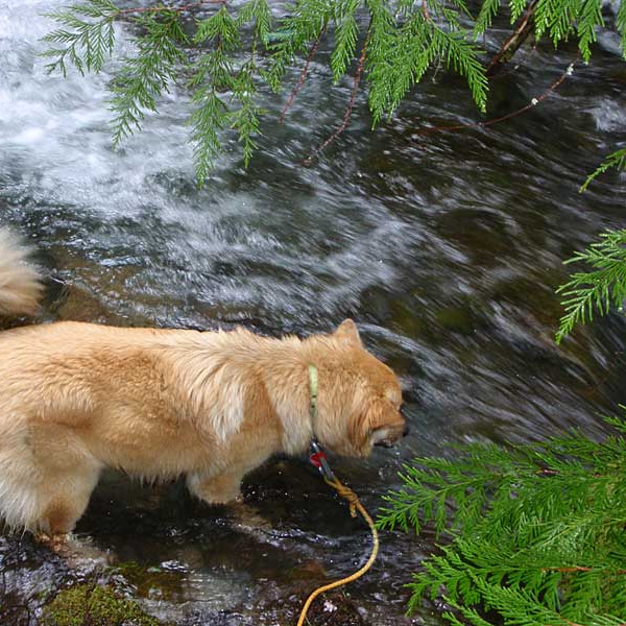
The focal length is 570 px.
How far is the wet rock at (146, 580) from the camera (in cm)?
327.9
